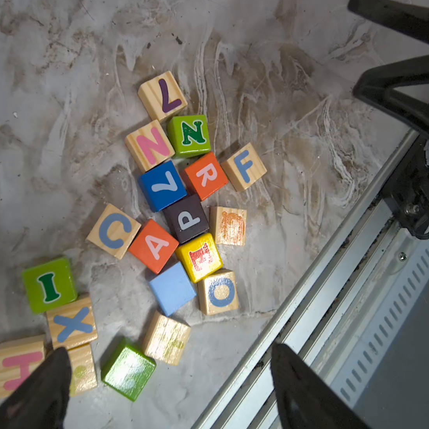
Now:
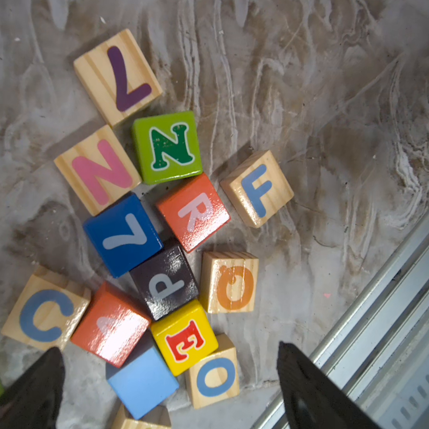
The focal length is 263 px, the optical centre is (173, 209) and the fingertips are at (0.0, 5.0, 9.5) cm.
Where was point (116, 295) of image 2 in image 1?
[157, 223]
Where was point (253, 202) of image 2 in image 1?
[242, 172]
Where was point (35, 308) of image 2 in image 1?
[108, 224]
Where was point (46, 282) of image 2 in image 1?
[117, 208]
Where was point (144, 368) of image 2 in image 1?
[174, 275]
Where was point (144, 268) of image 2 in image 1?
[175, 206]
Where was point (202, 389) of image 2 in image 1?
[211, 299]
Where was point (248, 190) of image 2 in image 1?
[238, 165]
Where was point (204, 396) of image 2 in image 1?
[213, 305]
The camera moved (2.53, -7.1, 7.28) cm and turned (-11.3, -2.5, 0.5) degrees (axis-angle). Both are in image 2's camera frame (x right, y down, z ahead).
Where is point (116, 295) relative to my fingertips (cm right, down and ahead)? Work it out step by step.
In image 1: (157, 223)
Lens distortion: small
With the camera's turn undone = (157, 223) rotated by (11.3, 2.5, -0.5) degrees = (168, 171)
Parallax in y = 171 - 295 = -124 px
Pixels from centre = 171 - 209 = -38 px
Depth = (focal length × move down - pixels from centre × move ahead) / parallax = (263 × (-7.1) - (-38) × 7.28) / (-124) = (-1867.3 - (-276.64)) / (-124) = -1590.66 / (-124) = 12.8 cm
Right of the camera ≈ -2.7 cm
Down from the camera ≈ 3.9 cm
From the fingertips = (right, down, depth) - fingertips = (-2.7, 3.9, 12.8) - (0.0, 5.0, 9.5) = (-2.7, -1.1, 3.3) cm
Between the fingers? no
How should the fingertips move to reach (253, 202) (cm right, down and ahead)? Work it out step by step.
In image 1: (242, 172)
Lens distortion: small
With the camera's turn undone = (242, 172) rotated by (11.3, 2.5, -0.5) degrees = (258, 115)
Parallax in y = 115 - 202 = -87 px
Pixels from centre = 115 - 209 = -94 px
Depth = (focal length × move down - pixels from centre × move ahead) / parallax = (263 × (-7.1) - (-94) × 7.28) / (-87) = (-1867.3 - (-684.32)) / (-87) = -1182.98 / (-87) = 13.6 cm
Right of the camera = (x - centre x) × depth / focal length = (253 - 173) × 13.6 / 263 = 4.1 cm
Down from the camera = (y - centre y) × depth / focal length = (202 - 209) × 13.6 / 263 = -0.4 cm
From the fingertips = (right, down, depth) - fingertips = (4.1, -0.4, 13.6) - (0.0, 5.0, 9.5) = (4.1, -5.4, 4.1) cm
Between the fingers? no
